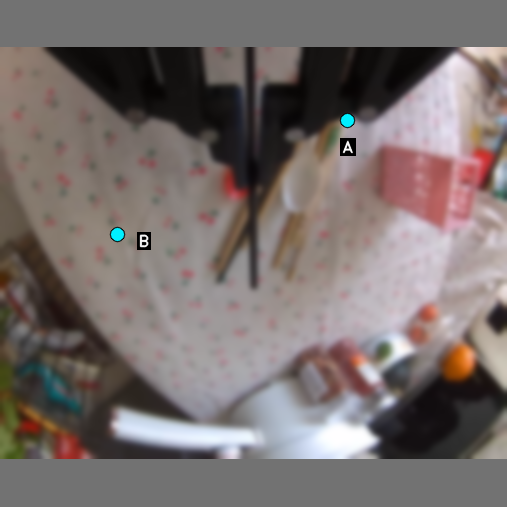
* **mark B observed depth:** 0.188 m
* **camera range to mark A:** 0.201 m
